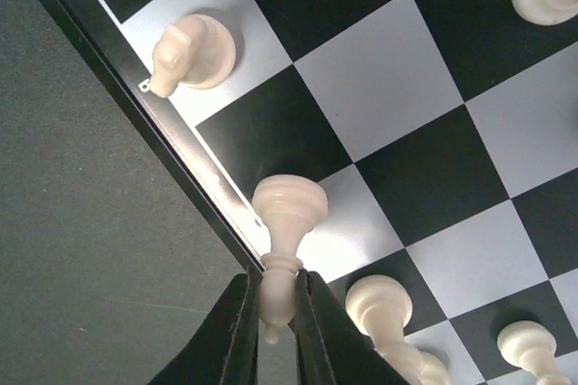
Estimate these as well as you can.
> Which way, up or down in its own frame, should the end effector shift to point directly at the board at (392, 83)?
up
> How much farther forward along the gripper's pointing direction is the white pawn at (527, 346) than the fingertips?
around 7mm
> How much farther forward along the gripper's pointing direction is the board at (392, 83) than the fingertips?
around 23mm
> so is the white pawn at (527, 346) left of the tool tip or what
no
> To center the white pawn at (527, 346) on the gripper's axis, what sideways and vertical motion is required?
right: 77mm, down: 29mm
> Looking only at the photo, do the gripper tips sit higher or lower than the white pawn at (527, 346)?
higher
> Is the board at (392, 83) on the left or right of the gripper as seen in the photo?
right
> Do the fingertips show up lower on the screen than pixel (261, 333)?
no
